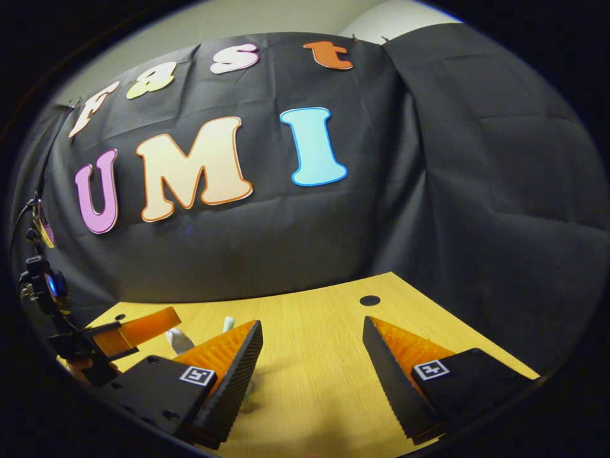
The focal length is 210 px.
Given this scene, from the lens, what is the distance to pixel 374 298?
478mm

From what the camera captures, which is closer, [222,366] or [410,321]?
[222,366]

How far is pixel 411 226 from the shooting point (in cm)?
63.5

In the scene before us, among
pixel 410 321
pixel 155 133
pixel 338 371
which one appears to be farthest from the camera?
pixel 155 133

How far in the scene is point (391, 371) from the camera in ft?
0.234

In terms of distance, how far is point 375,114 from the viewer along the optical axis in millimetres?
590

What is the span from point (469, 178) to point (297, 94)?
2.176 ft

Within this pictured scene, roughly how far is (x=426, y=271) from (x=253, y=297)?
0.635m

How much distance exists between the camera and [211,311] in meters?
0.522

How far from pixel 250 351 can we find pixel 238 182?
546 millimetres

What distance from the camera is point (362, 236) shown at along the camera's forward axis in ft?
2.073

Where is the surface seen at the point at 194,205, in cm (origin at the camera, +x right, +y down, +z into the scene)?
(-32.9, -8.2, 54.3)

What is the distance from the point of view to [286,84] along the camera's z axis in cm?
55.3

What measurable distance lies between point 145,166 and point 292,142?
0.486 meters

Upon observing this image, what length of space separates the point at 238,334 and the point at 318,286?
543 millimetres

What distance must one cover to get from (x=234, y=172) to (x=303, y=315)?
0.488 metres

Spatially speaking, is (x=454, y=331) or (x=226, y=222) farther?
(x=226, y=222)

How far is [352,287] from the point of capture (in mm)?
573

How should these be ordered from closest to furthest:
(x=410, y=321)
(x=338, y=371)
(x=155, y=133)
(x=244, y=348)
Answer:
1. (x=244, y=348)
2. (x=338, y=371)
3. (x=410, y=321)
4. (x=155, y=133)

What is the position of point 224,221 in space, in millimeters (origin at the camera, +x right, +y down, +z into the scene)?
(-236, -27, 567)

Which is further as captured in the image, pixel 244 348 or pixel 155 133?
pixel 155 133

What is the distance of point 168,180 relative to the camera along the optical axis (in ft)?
1.666

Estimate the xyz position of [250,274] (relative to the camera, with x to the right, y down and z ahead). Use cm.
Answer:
(-16.8, 15.7, 59.8)
